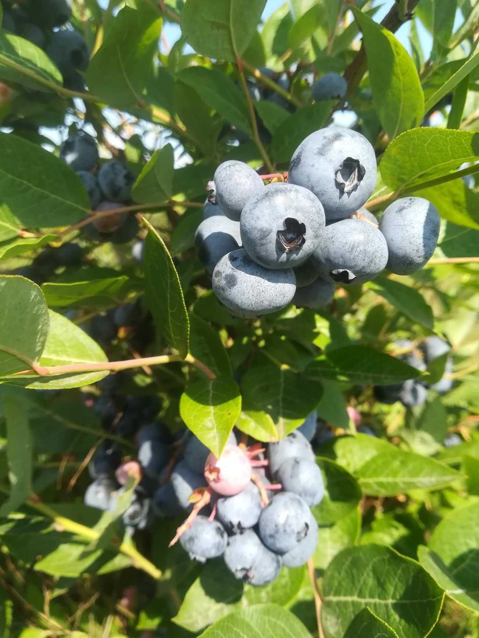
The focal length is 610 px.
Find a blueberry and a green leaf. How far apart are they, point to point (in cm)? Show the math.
Blueberry: at (335, 169), depth ≈ 12.0 cm
Green leaf: at (165, 292), depth ≈ 14.8 cm
Gap in the image plane ≈ 4.3 cm
Depth gap = 14.8 − 12.0 = 2.8 cm
Straight-line distance = √(gap in the image plane² + depth gap²) = √(4.3² + 2.8²) = 5.1 cm
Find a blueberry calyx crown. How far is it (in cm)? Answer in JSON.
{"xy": [349, 175], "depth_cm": 12.2}
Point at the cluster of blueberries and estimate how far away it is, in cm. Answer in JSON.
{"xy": [308, 228], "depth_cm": 11.6}
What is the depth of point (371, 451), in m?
0.215
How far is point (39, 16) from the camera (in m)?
0.209
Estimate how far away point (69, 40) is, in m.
0.204
